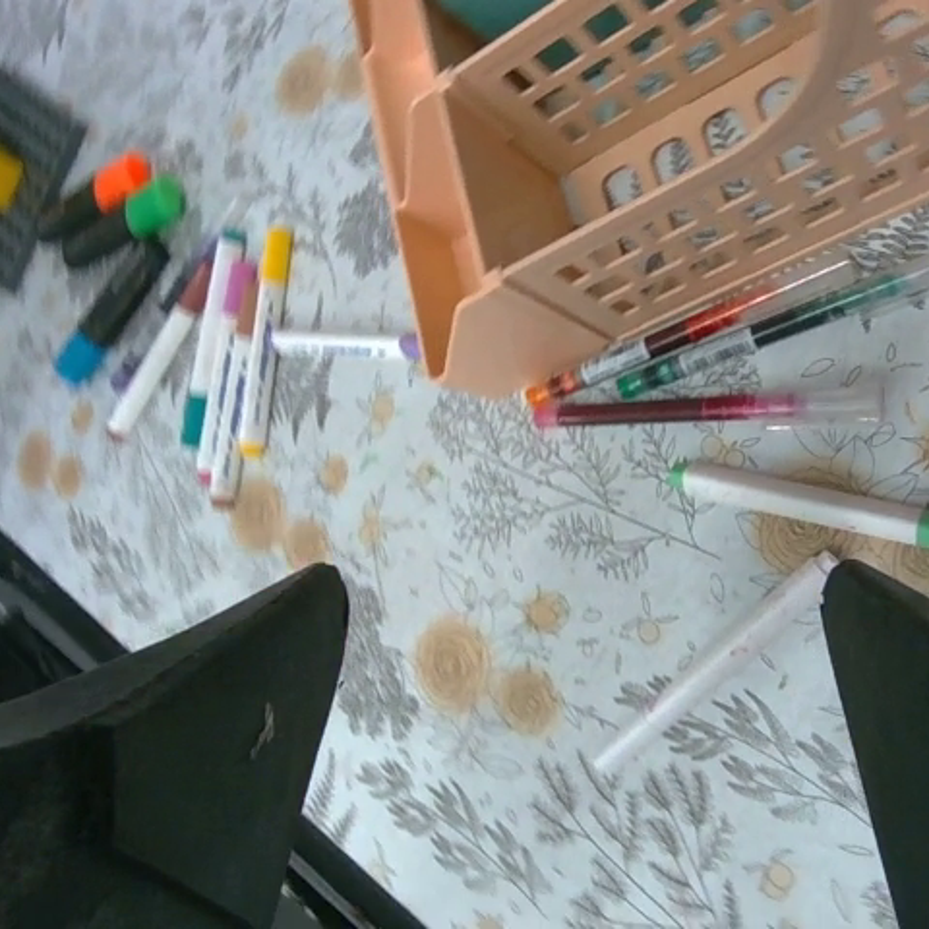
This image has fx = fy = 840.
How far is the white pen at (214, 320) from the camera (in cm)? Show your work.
True size ≈ 12.2 cm
Endpoints: (194, 446), (230, 228)
Size in the image = sqrt((230 - 194)^2 + (446 - 228)^2) = 221 px
Distance from the camera = focal length * true size / size in the image = 840 * 12.2 / 221 = 46.4 cm
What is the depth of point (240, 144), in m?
0.48
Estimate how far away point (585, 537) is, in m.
0.35
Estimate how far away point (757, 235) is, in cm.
29.5
